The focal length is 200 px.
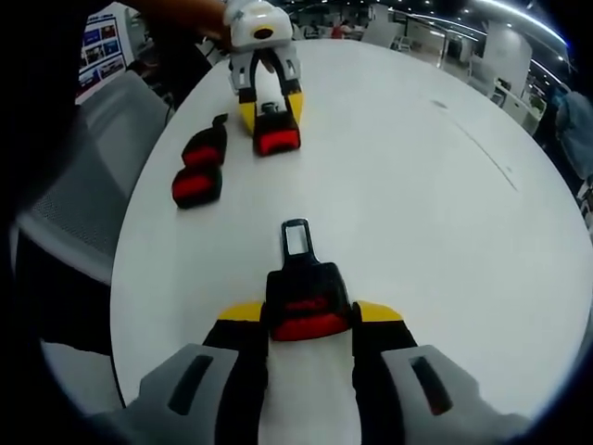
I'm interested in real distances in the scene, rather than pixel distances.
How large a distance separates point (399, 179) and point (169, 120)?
0.515 metres

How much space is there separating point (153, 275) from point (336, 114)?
0.312 meters

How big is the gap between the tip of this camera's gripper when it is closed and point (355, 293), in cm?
3.5

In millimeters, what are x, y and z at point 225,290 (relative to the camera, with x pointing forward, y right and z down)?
(137, -59, 54)

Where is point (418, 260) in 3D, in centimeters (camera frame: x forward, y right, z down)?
(13.5, 9.2, 3.2)

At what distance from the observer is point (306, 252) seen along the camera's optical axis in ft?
0.464

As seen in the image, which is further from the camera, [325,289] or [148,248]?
[148,248]

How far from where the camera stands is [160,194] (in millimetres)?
205

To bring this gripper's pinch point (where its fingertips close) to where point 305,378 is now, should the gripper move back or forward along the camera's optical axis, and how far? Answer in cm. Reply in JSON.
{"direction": "back", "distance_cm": 2.7}

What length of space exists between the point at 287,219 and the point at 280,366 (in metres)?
0.117

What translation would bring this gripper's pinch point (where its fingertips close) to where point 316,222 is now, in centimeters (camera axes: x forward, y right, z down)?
(3.7, 0.7, -6.0)

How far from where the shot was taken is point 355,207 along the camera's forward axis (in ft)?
0.551

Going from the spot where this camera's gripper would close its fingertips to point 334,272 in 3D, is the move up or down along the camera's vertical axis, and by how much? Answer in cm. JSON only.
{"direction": "up", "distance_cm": 2.8}

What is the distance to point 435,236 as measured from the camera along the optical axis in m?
0.144

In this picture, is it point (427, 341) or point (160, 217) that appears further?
point (160, 217)

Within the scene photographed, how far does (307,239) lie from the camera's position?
14.8 cm

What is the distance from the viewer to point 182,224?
6.87 inches

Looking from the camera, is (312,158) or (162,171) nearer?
(312,158)

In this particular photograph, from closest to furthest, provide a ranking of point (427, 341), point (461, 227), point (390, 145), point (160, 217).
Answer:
point (427, 341) < point (461, 227) < point (160, 217) < point (390, 145)

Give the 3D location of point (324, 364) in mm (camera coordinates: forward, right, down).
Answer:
(103, 15, 95)

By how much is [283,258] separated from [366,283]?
65 mm

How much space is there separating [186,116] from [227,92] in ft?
0.403

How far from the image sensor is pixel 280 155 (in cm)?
21.6

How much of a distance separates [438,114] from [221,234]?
0.407 meters

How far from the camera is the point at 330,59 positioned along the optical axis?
51.6 centimetres

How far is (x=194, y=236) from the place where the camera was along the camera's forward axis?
6.52 inches

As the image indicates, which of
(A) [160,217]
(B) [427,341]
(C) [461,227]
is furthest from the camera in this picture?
(A) [160,217]
